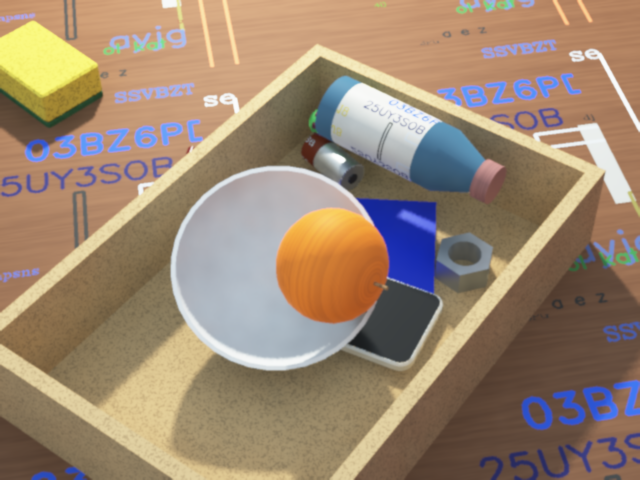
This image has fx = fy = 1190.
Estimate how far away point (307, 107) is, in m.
0.98
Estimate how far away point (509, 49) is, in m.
1.08
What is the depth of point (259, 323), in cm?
84.2
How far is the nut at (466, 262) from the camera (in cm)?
87.6
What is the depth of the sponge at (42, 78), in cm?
103.5
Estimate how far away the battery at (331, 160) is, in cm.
97.7
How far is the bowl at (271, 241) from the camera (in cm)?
83.4
